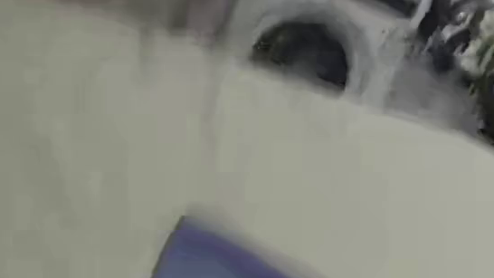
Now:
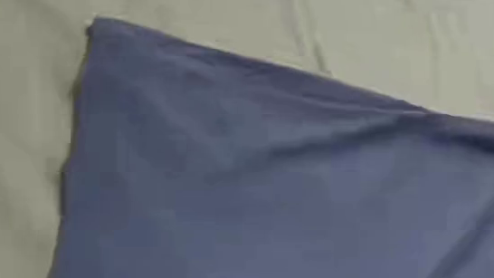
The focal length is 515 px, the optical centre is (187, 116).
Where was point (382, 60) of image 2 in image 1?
[288, 188]
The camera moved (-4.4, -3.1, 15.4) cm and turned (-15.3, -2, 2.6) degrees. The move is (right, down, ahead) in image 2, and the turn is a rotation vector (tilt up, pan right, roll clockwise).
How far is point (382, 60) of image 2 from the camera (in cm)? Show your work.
In image 1: (288, 188)
Lens distortion: too large to triangulate
Estimated depth ≈ 49.5 cm
